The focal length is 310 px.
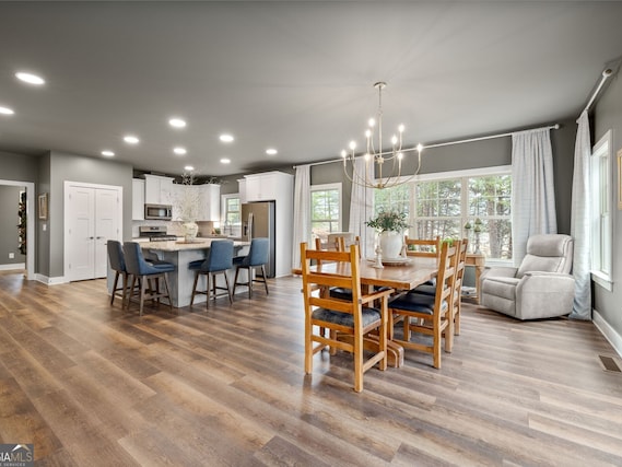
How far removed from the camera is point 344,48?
2.44 m

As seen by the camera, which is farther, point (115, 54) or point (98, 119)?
point (98, 119)

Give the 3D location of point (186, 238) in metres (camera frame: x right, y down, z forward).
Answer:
(-1.92, 0.09, 4.86)

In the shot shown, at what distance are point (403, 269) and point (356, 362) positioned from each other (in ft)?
2.98

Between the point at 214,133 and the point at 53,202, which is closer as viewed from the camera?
the point at 214,133

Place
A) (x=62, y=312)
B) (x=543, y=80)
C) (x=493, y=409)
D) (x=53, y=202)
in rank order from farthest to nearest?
(x=53, y=202) > (x=62, y=312) > (x=543, y=80) > (x=493, y=409)

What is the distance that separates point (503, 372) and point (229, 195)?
24.1ft

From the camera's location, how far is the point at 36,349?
281cm

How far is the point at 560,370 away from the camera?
7.81 feet

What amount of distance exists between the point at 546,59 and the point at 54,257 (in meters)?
7.83

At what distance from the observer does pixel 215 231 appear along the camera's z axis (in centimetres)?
846

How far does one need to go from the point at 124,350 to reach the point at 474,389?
2.85 metres

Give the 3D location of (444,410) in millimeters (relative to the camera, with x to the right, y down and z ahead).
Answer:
(796, 1056, 1865)

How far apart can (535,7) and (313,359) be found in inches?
115

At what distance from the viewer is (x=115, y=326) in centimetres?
348

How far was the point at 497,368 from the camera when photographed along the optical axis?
243cm

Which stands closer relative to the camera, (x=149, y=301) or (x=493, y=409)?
(x=493, y=409)

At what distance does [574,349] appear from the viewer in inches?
110

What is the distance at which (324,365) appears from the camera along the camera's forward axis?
251 cm

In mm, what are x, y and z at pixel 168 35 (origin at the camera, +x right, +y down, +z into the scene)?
(-1026, -1429, 2279)

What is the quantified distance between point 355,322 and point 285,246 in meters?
4.89

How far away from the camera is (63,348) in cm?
284

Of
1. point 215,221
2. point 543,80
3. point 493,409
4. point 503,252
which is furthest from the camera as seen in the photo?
point 215,221
